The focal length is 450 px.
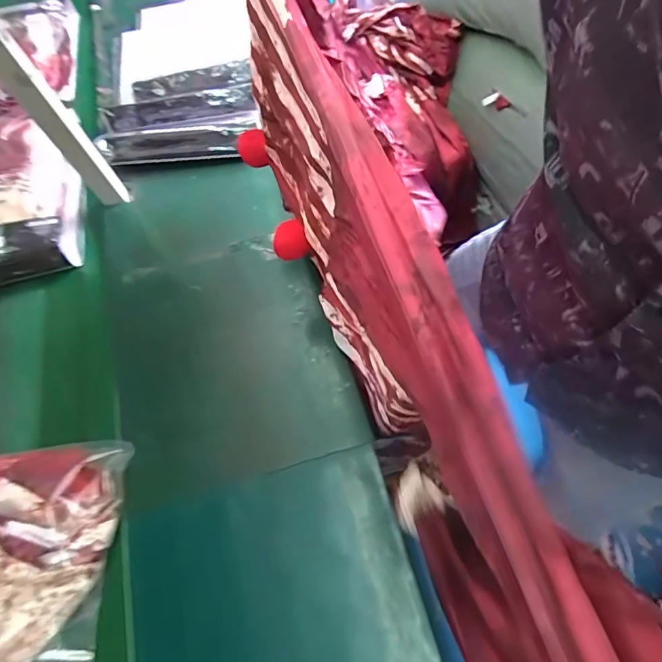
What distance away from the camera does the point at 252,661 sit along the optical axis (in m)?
0.55

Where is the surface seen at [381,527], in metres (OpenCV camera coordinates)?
(0.067, 0.247, 0.599)

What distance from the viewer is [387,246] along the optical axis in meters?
0.26

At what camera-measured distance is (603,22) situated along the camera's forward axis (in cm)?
20.1

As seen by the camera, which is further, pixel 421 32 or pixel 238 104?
pixel 421 32

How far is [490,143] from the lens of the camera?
111.9cm

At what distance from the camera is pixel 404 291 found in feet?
0.82

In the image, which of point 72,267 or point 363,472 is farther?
point 72,267

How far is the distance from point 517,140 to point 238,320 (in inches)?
31.13

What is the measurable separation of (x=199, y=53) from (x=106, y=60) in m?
0.27

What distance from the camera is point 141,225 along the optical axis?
837 mm

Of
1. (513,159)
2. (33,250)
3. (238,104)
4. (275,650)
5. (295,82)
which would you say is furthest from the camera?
(513,159)

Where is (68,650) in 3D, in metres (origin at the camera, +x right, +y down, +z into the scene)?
(-0.302, 0.365, 0.577)

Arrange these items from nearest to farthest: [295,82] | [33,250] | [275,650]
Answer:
[295,82] → [275,650] → [33,250]

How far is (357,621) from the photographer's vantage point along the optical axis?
1.856 feet

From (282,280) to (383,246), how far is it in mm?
514

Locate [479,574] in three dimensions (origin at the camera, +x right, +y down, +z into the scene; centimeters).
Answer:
(13.0, 20.9, 40.9)

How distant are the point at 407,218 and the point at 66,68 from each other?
1.16 metres

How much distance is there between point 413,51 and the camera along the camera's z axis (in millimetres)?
1203

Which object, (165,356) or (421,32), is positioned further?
(421,32)

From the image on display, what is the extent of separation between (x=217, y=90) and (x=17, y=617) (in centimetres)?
87.3

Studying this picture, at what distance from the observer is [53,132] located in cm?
70.5

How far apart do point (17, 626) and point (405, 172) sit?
75.1 cm
